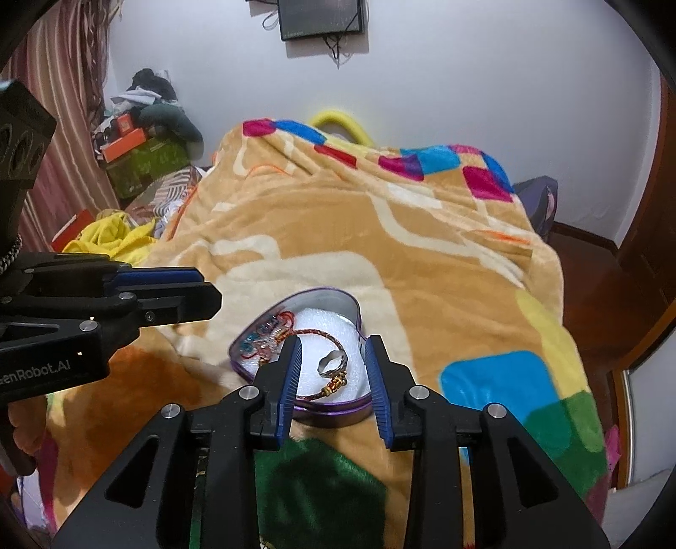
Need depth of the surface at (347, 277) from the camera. ~9.6 inches.
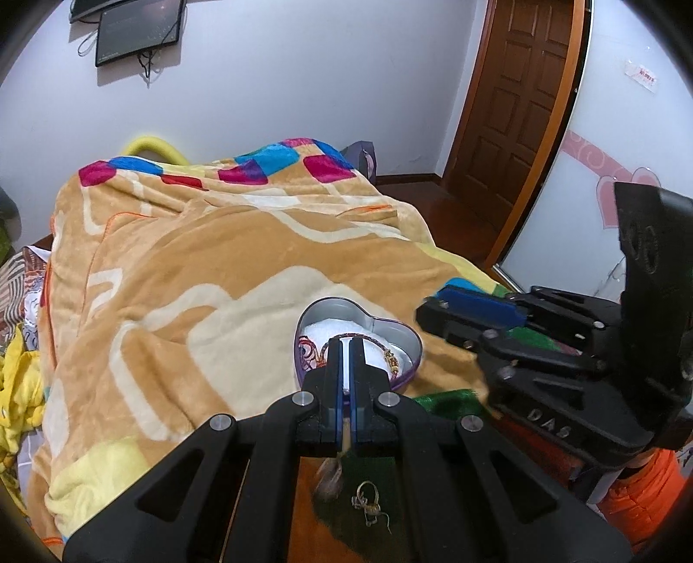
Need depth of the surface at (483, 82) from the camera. ~52.1 inches.
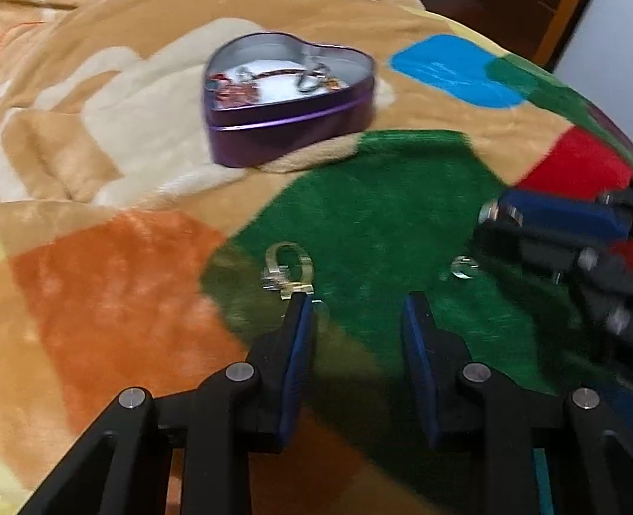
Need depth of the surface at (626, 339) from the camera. ~2.8 inches.
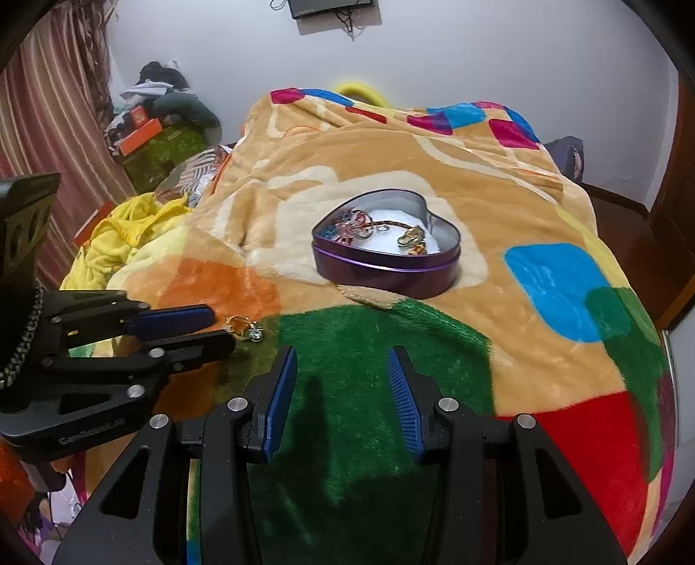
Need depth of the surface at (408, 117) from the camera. ~23.5 inches.
